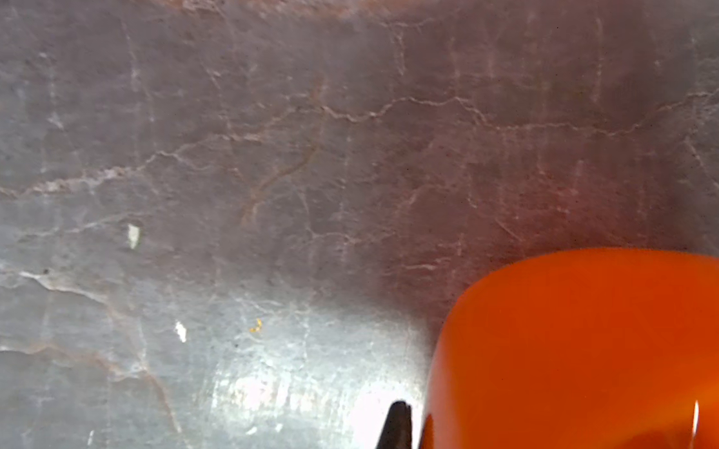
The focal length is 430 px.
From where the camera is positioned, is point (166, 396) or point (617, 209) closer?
point (617, 209)

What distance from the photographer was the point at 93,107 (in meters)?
0.127

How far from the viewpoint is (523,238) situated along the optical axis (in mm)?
123

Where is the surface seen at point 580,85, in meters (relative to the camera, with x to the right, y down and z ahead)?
(0.063, -0.037, 0.113)

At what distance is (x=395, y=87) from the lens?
0.388ft

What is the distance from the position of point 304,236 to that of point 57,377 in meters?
0.081

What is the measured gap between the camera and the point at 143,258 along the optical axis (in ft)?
0.442

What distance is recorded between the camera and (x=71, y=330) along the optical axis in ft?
0.462

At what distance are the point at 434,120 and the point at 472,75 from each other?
0.053ft

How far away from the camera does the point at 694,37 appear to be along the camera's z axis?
0.107 meters

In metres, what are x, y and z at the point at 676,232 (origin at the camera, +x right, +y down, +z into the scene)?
(0.095, 0.002, 0.119)

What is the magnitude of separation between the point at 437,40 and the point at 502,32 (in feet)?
0.060

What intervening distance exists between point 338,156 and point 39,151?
0.081m

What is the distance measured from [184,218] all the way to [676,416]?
0.153 metres

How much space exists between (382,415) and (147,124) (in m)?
0.103

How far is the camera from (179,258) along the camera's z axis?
0.439ft

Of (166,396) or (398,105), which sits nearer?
(398,105)

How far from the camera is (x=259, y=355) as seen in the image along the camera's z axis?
0.138 m

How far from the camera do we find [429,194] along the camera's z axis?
123 millimetres

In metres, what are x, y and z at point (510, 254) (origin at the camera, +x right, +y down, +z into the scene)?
(0.045, 0.008, 0.125)

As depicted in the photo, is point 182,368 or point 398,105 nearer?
point 398,105
